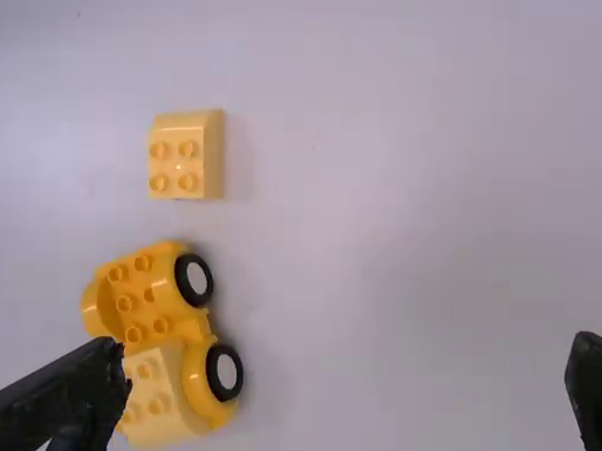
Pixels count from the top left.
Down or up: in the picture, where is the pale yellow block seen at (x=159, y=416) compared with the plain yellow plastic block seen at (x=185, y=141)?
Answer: Down
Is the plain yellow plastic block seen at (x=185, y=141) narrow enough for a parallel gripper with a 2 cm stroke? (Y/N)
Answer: N
